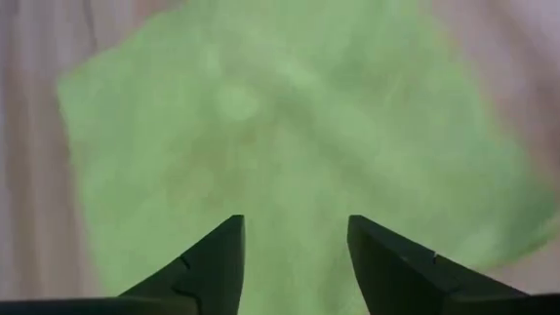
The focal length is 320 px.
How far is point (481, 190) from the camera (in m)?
0.184
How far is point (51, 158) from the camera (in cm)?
28.4
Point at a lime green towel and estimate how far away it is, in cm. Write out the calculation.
Pixel: (288, 112)
Edges: (90, 234), (469, 82)
Apparent size = √((469 − 90)² + (234 − 82)²) = 408 px
True size ≈ 29.6 cm
Distance = focal length × true size ÷ apparent size = 320 × 29.6 ÷ 408 = 23.2 cm
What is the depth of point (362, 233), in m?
0.095
